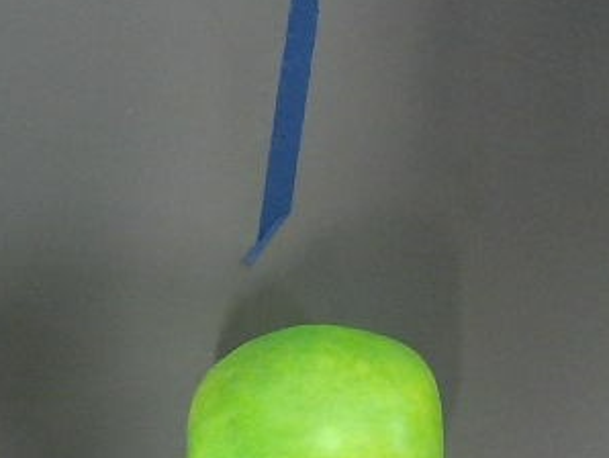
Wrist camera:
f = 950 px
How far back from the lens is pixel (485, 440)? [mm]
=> around 332 millimetres
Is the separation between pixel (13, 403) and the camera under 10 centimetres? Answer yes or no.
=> no
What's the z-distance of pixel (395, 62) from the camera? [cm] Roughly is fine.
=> around 31 centimetres
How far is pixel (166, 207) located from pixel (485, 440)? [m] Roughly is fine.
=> around 0.13 metres
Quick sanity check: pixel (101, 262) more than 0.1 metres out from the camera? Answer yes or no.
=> yes
